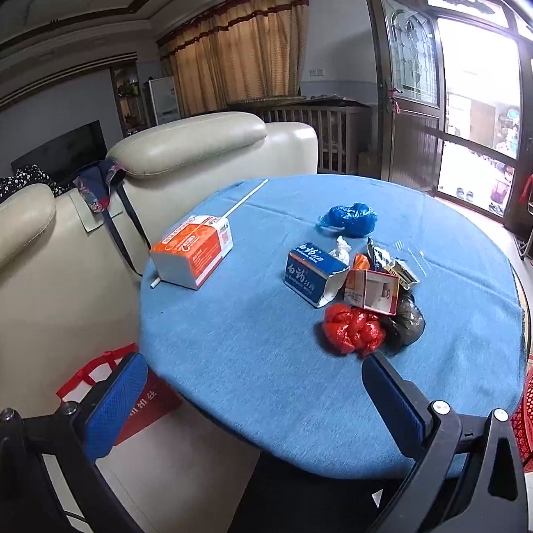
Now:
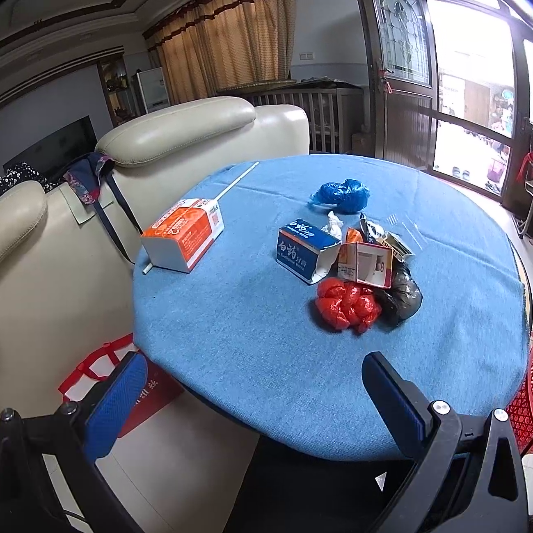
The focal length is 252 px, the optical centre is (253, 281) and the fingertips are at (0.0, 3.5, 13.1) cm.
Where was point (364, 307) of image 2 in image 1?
[370, 333]
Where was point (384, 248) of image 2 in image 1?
[391, 276]
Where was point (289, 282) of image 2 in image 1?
[296, 305]
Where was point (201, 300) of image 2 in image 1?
[209, 318]
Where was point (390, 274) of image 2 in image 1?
[395, 301]
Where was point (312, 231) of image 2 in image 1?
[321, 256]
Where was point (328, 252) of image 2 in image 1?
[336, 277]
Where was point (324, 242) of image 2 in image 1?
[333, 267]
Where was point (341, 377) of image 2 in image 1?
[345, 399]
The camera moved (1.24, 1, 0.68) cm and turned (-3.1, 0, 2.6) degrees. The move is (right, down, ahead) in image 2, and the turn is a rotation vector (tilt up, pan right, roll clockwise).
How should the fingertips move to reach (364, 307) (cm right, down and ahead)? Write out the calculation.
Match in image 1: (370, 333)
Lens distortion: too large to triangulate
Depth by eye: about 26.6 cm
Right of the camera: about 12.7 cm
Down from the camera: about 3.0 cm
Offset = (right, down, depth) - fingertips = (12.7, 3.0, 26.6) - (0.0, 3.5, 13.1) = (12.7, -0.5, 13.5) cm
Would the fingertips close on that exact spot? no
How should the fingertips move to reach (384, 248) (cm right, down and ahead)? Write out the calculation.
Match in image 1: (391, 276)
Lens distortion: too large to triangulate
Depth by eye: about 26.5 cm
Right of the camera: about 15.3 cm
Down from the camera: about -3.8 cm
Offset = (right, down, depth) - fingertips = (15.3, -3.8, 26.5) - (0.0, 3.5, 13.1) = (15.3, -7.3, 13.4) cm
Would the fingertips close on that exact spot? no
